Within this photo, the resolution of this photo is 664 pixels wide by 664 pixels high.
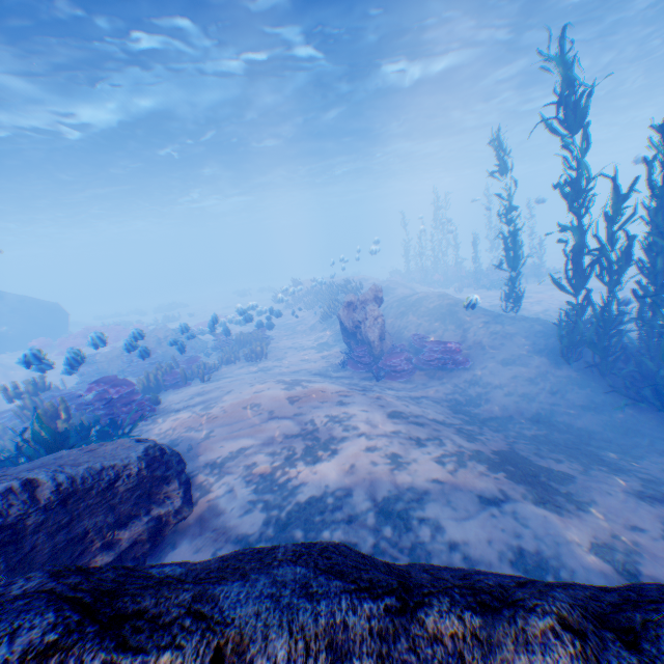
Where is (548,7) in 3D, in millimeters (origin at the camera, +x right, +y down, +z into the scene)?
(8893, -13329, 13648)

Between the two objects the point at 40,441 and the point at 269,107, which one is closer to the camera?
the point at 40,441

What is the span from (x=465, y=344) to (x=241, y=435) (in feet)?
27.7

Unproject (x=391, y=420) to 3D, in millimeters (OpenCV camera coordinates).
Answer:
(1072, 1594, 5965)

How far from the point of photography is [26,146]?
18984mm

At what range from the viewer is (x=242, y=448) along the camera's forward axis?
5.52 m

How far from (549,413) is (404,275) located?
86.1ft

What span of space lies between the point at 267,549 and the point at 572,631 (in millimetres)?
1442

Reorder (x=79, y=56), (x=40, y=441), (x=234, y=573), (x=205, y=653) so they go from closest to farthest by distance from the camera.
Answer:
(x=205, y=653), (x=234, y=573), (x=40, y=441), (x=79, y=56)

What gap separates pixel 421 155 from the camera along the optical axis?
3591 centimetres

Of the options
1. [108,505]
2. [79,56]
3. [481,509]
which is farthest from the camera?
[79,56]

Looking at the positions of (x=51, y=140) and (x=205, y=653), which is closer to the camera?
(x=205, y=653)

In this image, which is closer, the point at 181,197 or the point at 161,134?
the point at 161,134

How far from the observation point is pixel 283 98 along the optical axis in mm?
17922

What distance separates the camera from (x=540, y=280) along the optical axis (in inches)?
906

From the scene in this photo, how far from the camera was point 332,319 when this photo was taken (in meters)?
19.1

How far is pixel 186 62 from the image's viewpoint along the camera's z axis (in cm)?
1356

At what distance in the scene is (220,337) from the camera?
18.1 metres

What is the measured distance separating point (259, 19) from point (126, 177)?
2175 centimetres

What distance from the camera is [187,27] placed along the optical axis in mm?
11594

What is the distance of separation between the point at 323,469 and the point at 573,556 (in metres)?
2.92

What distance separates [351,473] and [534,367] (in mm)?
7287

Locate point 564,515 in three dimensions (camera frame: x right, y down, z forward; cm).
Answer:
(272, 214, 388)
